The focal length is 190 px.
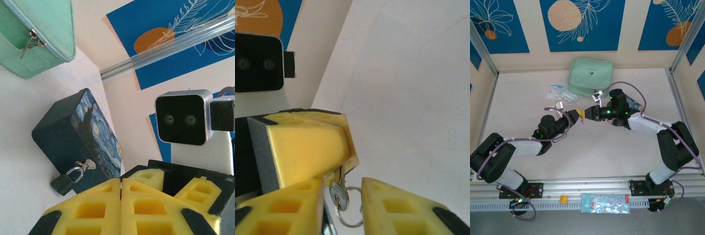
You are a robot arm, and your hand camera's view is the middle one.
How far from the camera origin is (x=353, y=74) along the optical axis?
18.18 inches

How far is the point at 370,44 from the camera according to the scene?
0.43m

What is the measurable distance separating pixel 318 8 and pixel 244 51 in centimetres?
53.7

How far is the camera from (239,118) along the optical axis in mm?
128

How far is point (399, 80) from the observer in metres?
0.33

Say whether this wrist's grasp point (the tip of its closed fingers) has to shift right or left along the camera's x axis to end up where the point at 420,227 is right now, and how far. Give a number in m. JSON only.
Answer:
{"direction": "right", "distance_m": 0.026}

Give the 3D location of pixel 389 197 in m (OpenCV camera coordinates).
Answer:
(0.014, 0.030, 0.072)

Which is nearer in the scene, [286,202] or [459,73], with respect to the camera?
[286,202]

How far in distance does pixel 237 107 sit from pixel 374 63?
0.31m

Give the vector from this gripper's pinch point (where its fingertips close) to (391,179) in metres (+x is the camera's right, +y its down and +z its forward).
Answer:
(0.062, 0.059, 0.195)

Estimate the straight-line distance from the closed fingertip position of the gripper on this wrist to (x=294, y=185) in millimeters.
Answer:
25

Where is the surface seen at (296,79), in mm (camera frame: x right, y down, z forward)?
(-193, -131, 652)

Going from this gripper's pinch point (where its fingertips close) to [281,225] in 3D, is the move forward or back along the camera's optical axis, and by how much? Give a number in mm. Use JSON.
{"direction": "back", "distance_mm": 35}

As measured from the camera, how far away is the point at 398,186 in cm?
27.6

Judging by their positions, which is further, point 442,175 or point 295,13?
point 295,13

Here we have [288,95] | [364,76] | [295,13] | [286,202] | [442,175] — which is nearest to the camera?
[286,202]

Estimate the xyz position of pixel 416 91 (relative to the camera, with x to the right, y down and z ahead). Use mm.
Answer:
(94, -38, 288)

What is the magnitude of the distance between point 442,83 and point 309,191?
23.8 cm

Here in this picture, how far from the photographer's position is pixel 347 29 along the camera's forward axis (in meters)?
0.55

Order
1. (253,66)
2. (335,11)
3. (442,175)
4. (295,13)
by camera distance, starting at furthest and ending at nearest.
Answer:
(335,11), (295,13), (442,175), (253,66)

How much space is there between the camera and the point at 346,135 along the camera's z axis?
8.8 cm

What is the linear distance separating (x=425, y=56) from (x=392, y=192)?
0.858 feet

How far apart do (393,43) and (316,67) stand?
361mm

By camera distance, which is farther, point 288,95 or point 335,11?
point 288,95

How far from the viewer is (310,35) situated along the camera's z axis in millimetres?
608

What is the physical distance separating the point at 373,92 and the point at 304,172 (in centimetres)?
30.7

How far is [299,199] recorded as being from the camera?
0.227ft
